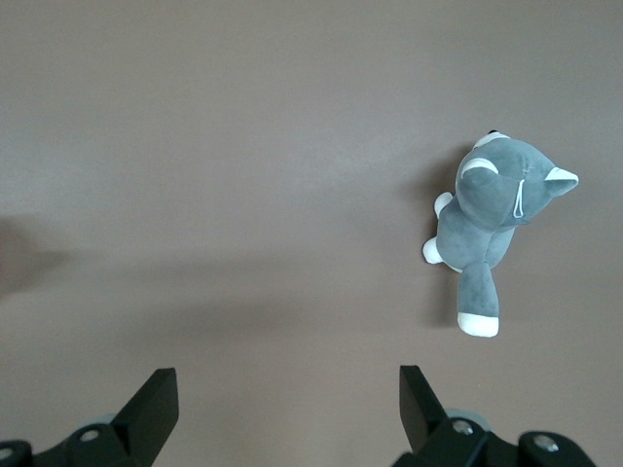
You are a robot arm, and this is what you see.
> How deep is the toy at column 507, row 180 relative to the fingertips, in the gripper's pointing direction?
28.8 centimetres.
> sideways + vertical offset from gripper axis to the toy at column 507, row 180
Right 24.2 centimetres / up 9.1 centimetres.
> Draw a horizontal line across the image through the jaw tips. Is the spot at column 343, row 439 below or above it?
Below.
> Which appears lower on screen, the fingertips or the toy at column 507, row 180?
The fingertips.
